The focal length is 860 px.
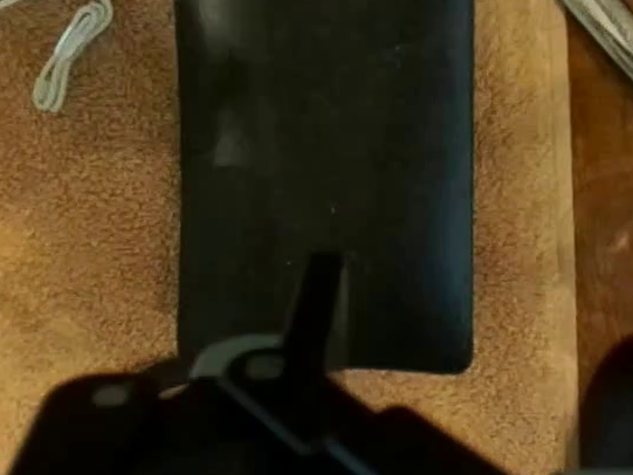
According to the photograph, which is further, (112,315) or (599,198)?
(112,315)

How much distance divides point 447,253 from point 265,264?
0.06 metres

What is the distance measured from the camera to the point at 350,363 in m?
0.29

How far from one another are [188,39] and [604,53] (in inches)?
5.68

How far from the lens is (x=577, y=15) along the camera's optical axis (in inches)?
11.20

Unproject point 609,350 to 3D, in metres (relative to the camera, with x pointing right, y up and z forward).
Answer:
(0.110, -0.043, 0.316)

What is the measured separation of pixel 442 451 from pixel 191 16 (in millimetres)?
234

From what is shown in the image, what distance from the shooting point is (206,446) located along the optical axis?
0.12 metres

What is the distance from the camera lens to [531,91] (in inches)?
11.65

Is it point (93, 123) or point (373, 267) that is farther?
point (93, 123)

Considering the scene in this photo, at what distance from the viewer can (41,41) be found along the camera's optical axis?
32.1cm

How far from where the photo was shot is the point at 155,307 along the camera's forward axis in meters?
0.34

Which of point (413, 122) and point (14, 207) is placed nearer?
point (413, 122)

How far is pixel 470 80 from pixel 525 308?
0.09 meters

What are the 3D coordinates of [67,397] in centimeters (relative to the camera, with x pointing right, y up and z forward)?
(-3.1, -2.0, 11.2)

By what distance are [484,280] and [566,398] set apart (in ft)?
0.18

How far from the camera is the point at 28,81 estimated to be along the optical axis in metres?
0.32

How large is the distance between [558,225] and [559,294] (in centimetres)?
2.6

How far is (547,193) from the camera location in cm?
30.4

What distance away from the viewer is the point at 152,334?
342mm

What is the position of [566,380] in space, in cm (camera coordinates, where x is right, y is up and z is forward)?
(9.5, -5.4, 31.8)
